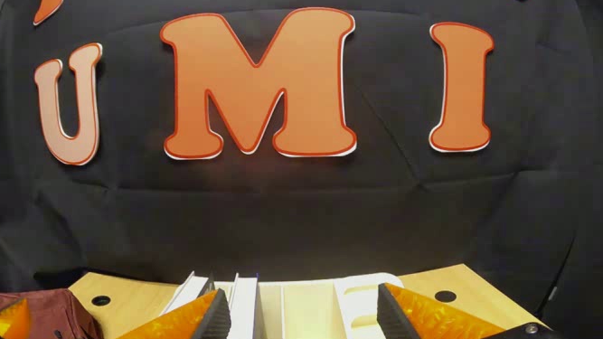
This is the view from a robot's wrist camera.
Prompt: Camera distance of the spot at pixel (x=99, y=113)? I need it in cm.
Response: Roughly 49.3 cm.

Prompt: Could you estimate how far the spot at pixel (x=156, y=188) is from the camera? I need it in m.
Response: Roughly 0.553 m.

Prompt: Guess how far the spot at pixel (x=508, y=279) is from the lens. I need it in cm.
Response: Roughly 65.9 cm.

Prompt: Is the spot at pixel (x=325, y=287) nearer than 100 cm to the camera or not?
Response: Yes.

